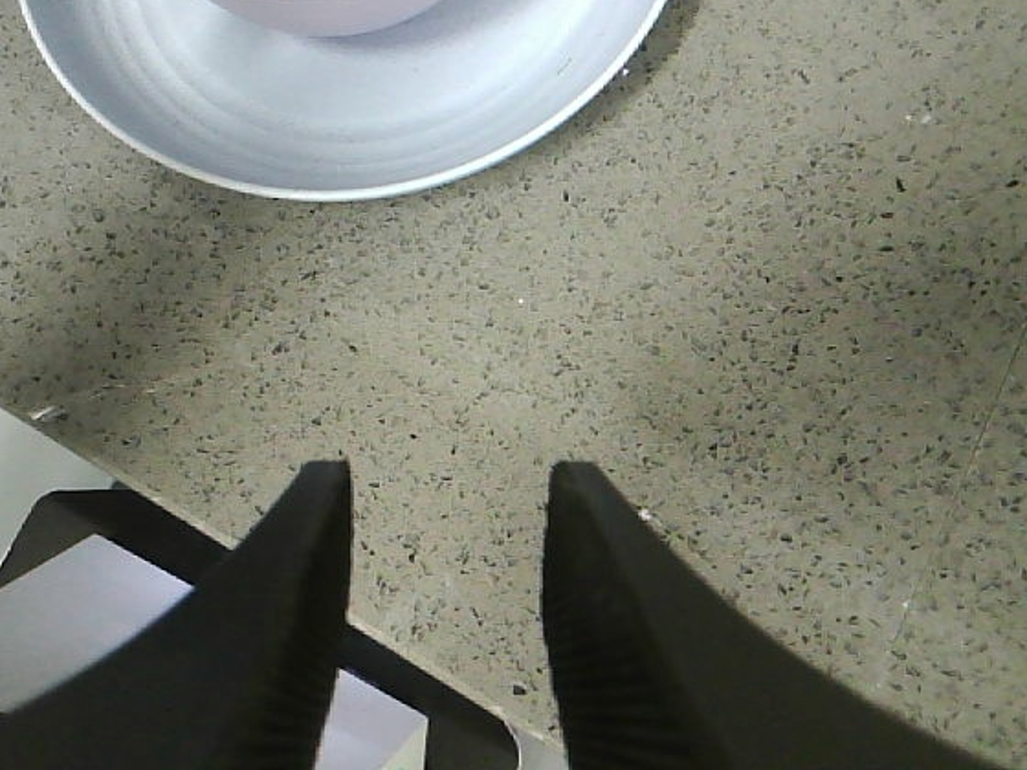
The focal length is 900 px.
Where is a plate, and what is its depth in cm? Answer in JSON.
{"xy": [420, 94], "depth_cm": 29.2}
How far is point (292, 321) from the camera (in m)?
0.28
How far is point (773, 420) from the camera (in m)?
0.26
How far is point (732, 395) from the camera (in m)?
0.26
